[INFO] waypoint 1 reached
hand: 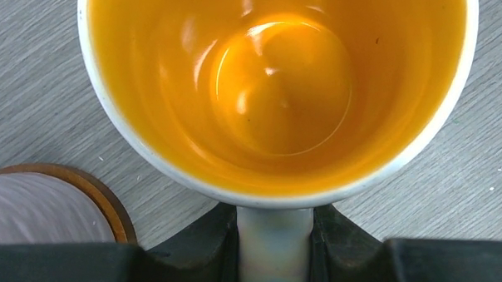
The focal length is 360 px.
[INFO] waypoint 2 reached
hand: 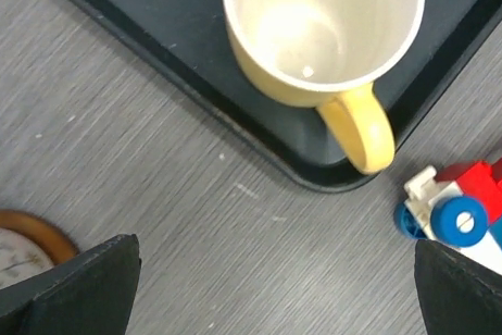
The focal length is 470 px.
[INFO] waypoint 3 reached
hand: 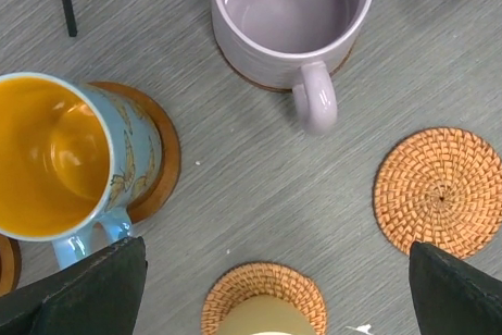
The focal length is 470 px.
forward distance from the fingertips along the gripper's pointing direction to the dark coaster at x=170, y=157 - 16.2 cm.
